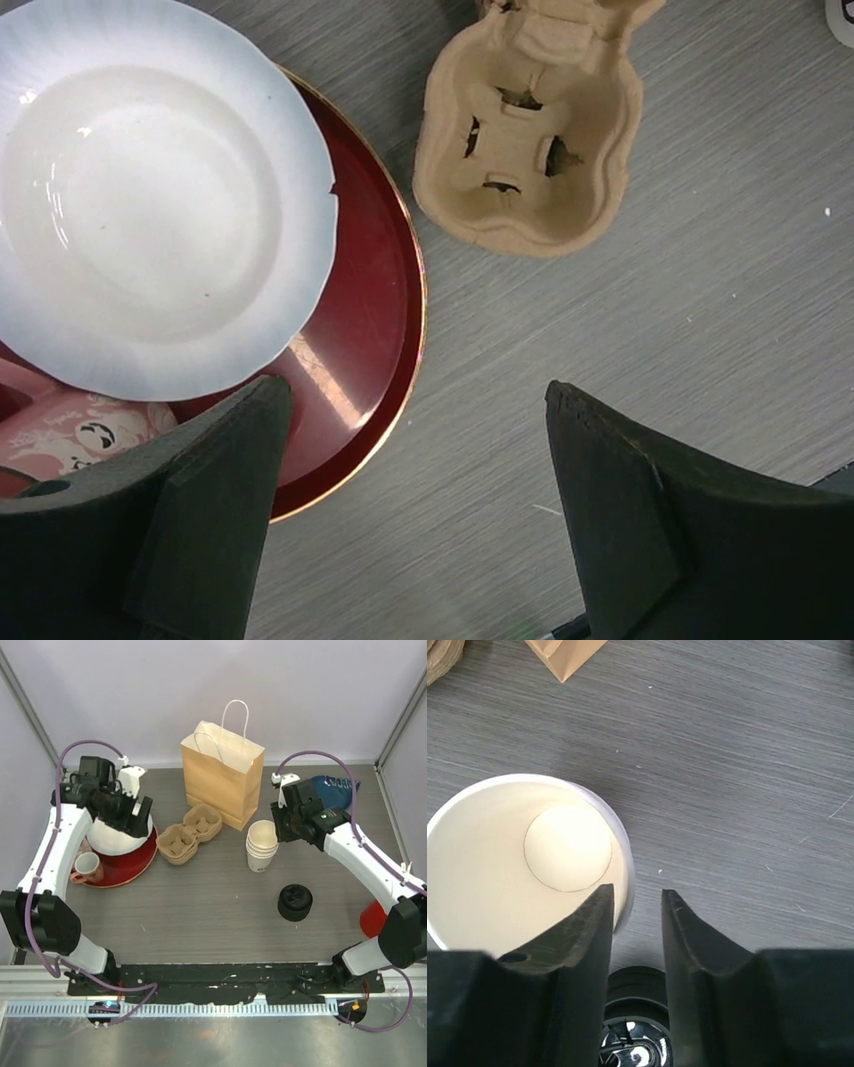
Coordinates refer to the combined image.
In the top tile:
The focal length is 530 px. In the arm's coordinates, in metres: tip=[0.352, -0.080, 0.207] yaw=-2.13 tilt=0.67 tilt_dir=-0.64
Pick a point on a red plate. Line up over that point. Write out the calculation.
Red plate: pixel (373, 360)
Where the gripper would land: (400, 291)
Error right in the image ≈ -0.017 m
Error up in the image ≈ -0.046 m
Image right, in the arm's axes = (cos(yaw), sin(yaw)) = (cos(-2.13), sin(-2.13)) = (-0.531, -0.848)
Image up, in the arm's axes = (-sin(yaw), cos(yaw)) = (0.848, -0.531)
Move = error right · image right + error up · image up = -0.017 · (-0.531, -0.848) + (-0.046) · (0.848, -0.531) = (-0.030, 0.039) m
New position = tip + move = (0.352, -0.080) + (-0.030, 0.039) = (0.322, -0.041) m
Length of the move = √((-0.030)² + 0.039²) = 0.049 m
Lined up before moving (within 0.02 m)? 0.049 ≥ 0.02, so no
